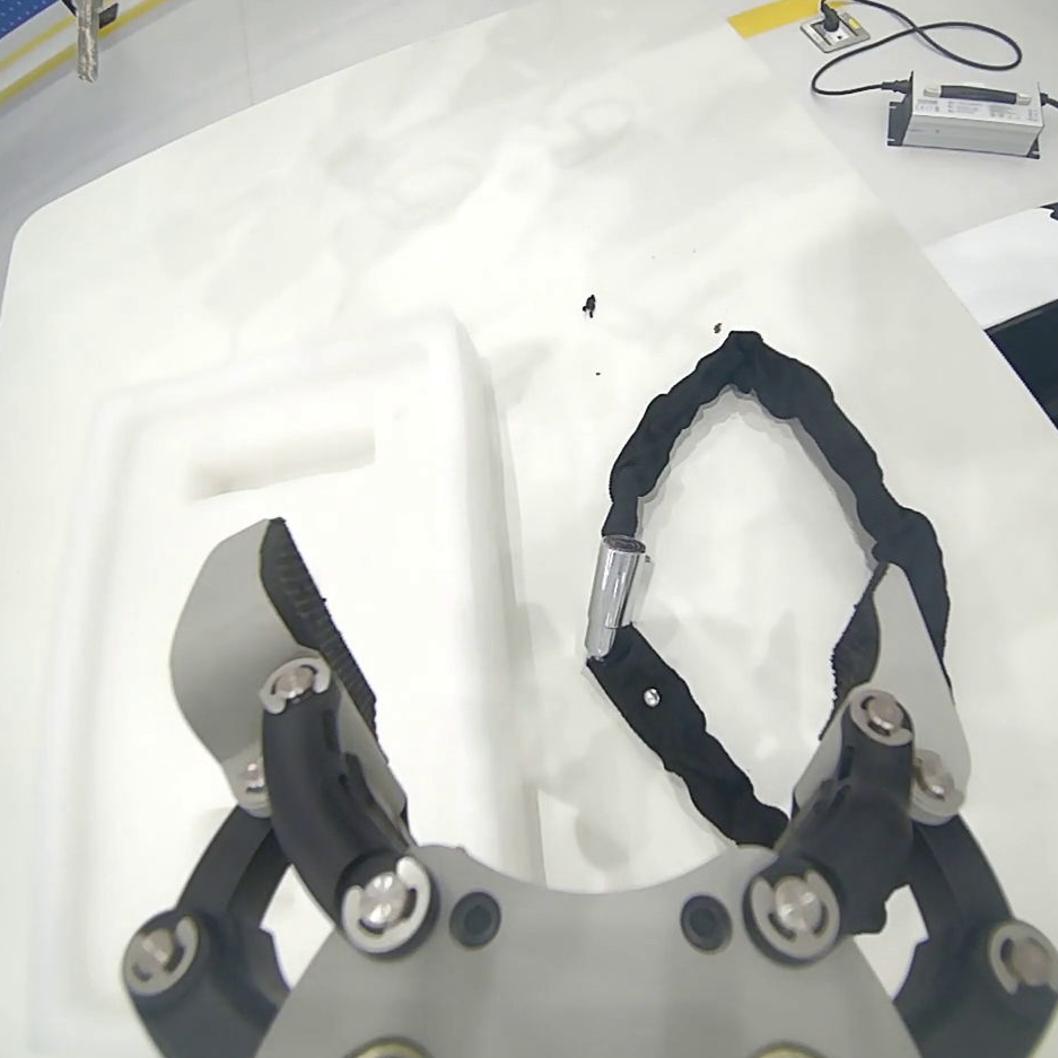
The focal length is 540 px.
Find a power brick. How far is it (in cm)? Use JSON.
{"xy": [968, 119], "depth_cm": 93.3}
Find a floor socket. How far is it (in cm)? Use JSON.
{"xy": [839, 37], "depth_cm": 111.7}
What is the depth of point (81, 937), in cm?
20.1
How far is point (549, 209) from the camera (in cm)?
33.7
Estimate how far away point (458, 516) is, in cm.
23.9
